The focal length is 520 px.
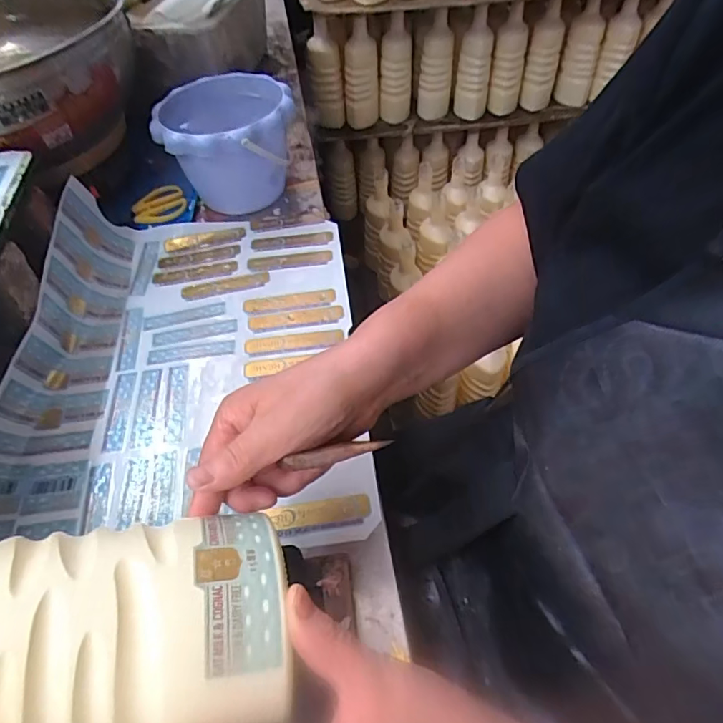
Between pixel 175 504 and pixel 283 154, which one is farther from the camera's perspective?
pixel 283 154

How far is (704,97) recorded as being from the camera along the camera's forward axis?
207 millimetres

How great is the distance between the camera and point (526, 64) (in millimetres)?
1233

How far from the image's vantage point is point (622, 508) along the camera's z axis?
0.228m

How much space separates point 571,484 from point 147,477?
1.051ft

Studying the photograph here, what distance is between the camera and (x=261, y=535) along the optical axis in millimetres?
263

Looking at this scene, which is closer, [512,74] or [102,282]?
[102,282]

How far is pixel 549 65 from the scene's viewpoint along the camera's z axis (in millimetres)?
1233

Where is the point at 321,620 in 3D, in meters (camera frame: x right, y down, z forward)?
(-0.018, 0.118, 0.237)

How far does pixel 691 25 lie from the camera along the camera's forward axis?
0.220m

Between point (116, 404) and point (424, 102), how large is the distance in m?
1.126

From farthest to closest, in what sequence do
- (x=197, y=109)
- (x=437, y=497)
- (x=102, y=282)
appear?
(x=197, y=109), (x=102, y=282), (x=437, y=497)

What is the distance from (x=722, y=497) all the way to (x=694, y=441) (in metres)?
0.022

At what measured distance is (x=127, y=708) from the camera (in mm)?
210

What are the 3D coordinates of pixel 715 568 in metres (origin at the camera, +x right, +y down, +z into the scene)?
(0.136, 0.079, 0.203)

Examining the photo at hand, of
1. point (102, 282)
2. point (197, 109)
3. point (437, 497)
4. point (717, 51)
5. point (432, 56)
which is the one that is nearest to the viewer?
point (717, 51)

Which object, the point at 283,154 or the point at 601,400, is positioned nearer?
the point at 601,400

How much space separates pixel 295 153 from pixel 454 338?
1.568 feet

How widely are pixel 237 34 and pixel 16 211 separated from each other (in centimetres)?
53.2

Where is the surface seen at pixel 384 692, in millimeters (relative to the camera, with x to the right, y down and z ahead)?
(10, 143, 226)

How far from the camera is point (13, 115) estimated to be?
47.5 cm

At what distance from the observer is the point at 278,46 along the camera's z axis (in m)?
0.967

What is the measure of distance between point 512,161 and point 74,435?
1.251m
